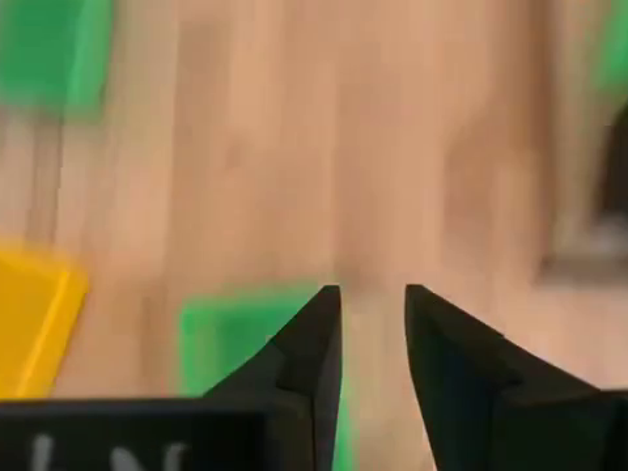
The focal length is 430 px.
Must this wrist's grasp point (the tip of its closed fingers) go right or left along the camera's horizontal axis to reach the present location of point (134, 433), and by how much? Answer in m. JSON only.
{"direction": "left", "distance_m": 0.031}

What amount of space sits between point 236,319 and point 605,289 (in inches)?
12.88

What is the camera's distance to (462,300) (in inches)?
14.29

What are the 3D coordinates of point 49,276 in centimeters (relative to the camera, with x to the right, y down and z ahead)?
(-20.9, 3.3, 34.2)

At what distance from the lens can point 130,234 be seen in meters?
0.373

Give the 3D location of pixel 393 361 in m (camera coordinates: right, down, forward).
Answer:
(0.069, 0.109, 0.361)

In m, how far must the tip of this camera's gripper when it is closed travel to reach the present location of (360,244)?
0.260

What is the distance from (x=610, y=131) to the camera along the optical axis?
329 mm

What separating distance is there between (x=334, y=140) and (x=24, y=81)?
27.6 cm

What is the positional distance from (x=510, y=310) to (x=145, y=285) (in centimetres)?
32.0

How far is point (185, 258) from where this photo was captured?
1.214 ft

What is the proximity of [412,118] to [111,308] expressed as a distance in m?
0.312

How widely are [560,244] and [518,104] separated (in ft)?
0.437

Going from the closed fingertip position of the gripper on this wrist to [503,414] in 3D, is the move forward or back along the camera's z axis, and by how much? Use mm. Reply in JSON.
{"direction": "back", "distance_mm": 53}

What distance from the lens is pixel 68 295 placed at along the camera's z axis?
1.100 feet

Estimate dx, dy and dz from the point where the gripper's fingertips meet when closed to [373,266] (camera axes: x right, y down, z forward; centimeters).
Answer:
(3.6, 0.8, 25.8)

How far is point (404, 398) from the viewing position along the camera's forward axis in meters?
0.358

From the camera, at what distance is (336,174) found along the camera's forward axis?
14.65 inches

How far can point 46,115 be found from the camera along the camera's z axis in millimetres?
384

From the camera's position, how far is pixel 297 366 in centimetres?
6.3

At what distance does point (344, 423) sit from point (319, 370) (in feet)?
1.076

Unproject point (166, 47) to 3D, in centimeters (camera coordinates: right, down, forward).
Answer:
(-13.3, -17.0, 38.5)
